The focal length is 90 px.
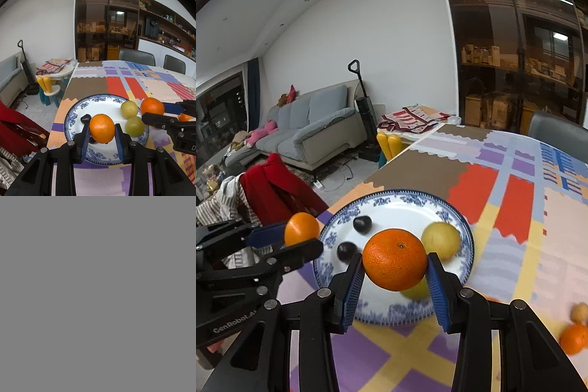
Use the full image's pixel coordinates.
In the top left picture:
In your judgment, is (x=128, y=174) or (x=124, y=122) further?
(x=124, y=122)

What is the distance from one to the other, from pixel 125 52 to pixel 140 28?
0.889m

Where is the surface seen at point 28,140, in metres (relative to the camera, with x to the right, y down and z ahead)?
(-0.301, 0.174, 0.284)

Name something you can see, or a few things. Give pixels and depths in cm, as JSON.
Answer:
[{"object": "orange", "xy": [102, 130], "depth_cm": 9.7}, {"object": "blue-and-white plate", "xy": [79, 111], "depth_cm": 25.4}]

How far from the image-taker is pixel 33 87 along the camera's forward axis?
5.173 feet

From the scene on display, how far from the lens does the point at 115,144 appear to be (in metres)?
0.184

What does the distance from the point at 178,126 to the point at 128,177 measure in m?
0.144

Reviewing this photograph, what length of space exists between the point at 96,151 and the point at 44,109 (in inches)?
53.44

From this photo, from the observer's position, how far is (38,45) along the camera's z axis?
1.226 meters

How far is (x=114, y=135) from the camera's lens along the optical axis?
0.338ft

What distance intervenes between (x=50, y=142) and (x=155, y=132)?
0.898 feet

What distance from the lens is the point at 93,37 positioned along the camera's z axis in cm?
111.1

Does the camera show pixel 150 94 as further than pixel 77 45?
No

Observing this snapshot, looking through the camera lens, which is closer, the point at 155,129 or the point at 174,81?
the point at 155,129

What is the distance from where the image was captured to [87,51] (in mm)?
1247

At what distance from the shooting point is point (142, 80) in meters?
0.441

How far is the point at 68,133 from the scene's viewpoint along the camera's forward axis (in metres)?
0.194

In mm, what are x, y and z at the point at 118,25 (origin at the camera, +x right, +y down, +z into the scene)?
(291, -1128, 1079)
